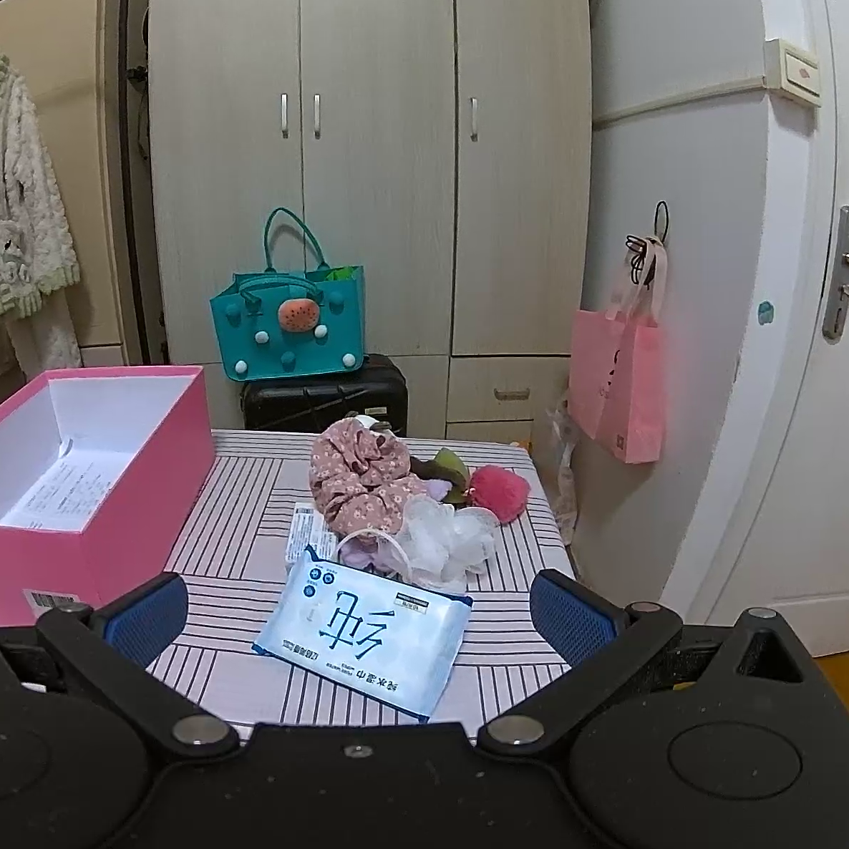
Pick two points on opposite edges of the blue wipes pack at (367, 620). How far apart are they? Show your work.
Real size ≈ 7.2 cm
Edge pixels: (341, 684), (385, 578)
Apparent size = √((385 − 341)² + (684 − 578)²) = 115 px
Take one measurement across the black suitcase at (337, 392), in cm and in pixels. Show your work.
Real size ≈ 34.5 cm
Edge pixels: (240, 390), (408, 395)
Apparent size = √((408 − 240)² + (395 − 390)²) = 168 px
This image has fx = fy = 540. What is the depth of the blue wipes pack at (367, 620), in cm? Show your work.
Depth = focal length × real size ÷ apparent size = 540 × 7.2 ÷ 115 = 33.8 cm
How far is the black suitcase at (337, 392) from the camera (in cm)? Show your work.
Depth = focal length × real size ÷ apparent size = 540 × 34.5 ÷ 168 = 110.9 cm
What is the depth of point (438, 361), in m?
1.281
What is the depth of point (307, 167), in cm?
103.5
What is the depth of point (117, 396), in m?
0.531
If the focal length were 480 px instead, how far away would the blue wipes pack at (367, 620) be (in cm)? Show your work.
Depth = focal length × real size ÷ apparent size = 480 × 7.2 ÷ 115 = 30.1 cm
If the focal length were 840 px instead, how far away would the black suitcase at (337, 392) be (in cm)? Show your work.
Depth = focal length × real size ÷ apparent size = 840 × 34.5 ÷ 168 = 172.5 cm
